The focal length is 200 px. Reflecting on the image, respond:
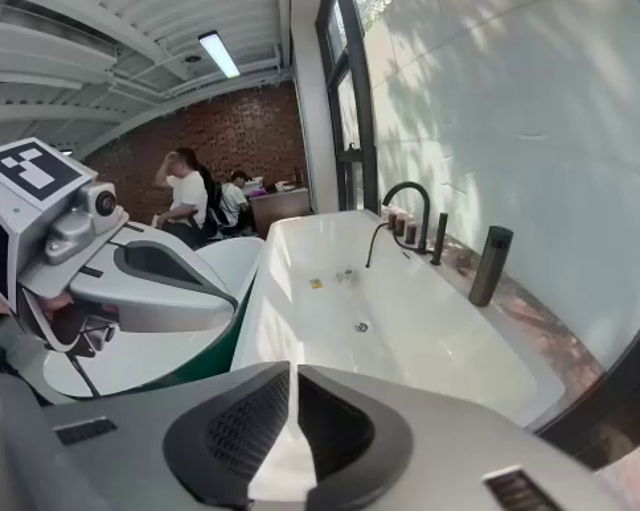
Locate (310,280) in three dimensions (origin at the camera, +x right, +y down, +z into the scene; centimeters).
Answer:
(-7.1, 18.2, 143.1)

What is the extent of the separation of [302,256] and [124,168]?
14.696ft

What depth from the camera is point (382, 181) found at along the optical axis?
1373 mm

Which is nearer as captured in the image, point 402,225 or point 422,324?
point 422,324

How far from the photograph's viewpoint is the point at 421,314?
29.20 inches

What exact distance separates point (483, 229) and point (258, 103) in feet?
12.365

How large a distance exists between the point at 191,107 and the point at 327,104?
2575 mm

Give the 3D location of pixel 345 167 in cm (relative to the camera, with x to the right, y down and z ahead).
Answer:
(31.0, -103.5, 224.7)

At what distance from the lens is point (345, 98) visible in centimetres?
173.9

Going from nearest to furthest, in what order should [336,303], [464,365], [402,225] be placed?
[464,365]
[402,225]
[336,303]

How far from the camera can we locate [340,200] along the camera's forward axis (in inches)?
98.19

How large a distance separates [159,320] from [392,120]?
141.8 centimetres

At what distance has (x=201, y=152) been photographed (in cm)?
309.1

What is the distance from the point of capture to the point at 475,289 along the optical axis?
0.509 meters

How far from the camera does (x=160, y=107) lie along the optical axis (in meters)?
2.577

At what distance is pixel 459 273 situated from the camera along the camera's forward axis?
652 mm

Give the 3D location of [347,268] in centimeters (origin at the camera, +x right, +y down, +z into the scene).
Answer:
(19.9, 9.6, 145.7)

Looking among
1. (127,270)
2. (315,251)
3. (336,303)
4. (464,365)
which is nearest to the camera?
(127,270)

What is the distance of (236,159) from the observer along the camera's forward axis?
3.236 meters

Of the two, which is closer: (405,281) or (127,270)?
(127,270)

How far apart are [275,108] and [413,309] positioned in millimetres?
3691

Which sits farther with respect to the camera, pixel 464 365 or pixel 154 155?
pixel 154 155

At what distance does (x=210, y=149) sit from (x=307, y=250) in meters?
3.148
